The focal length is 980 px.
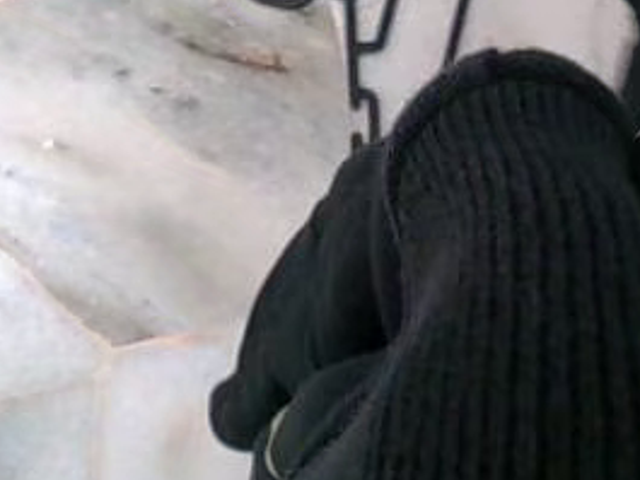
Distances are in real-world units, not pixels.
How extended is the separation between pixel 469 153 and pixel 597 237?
1.3cm

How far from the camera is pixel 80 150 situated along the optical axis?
0.758 metres

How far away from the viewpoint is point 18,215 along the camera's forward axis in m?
0.746

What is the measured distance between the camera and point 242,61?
77.3cm

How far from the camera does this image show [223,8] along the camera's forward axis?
0.788 m

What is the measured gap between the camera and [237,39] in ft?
2.554

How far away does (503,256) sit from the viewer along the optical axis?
0.062 meters

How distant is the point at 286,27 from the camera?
78.0 cm

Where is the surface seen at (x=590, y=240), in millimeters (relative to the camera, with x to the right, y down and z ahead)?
(18, 0, 62)

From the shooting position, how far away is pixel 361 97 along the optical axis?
0.759 m

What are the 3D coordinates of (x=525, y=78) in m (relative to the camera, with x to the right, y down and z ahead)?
(0.017, -0.013, 0.077)

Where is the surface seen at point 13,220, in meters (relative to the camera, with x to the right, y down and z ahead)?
(-0.219, -0.015, 0.746)

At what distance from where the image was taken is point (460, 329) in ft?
0.199

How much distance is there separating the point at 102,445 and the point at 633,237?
67.1 cm

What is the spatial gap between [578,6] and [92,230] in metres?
0.420
